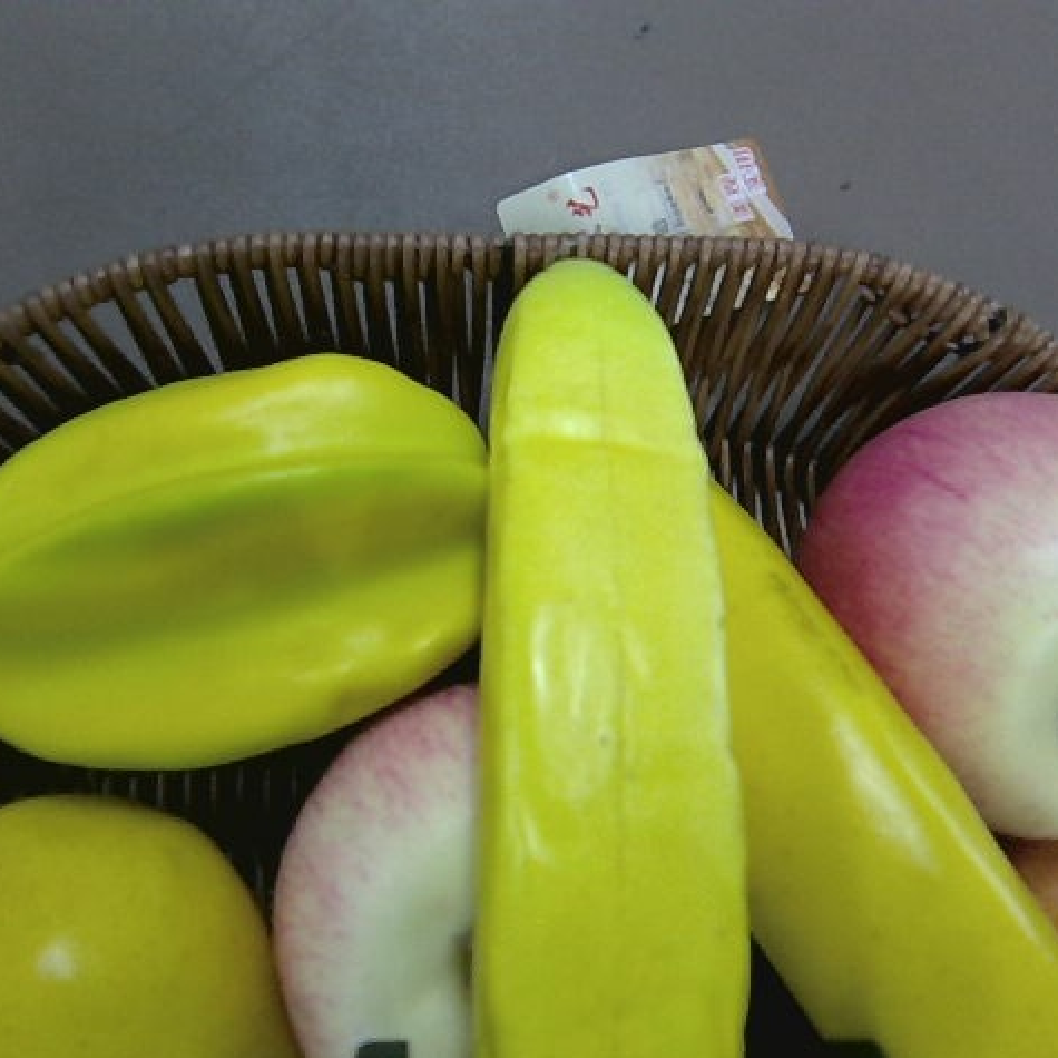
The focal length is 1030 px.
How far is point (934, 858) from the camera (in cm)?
14.9
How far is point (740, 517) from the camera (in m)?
0.187
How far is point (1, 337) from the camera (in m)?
0.191
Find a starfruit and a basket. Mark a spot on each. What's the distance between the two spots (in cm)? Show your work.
Starfruit: at (230, 562), depth ≈ 17.0 cm
Basket: at (809, 344), depth ≈ 22.8 cm
Gap in the image plane ≈ 12.1 cm
Depth gap = 22.8 - 17.0 = 5.8 cm
Total distance = sqrt(gap in the image plane^2 + depth gap^2) = sqrt(12.1^2 + 5.8^2) = 13.4 cm
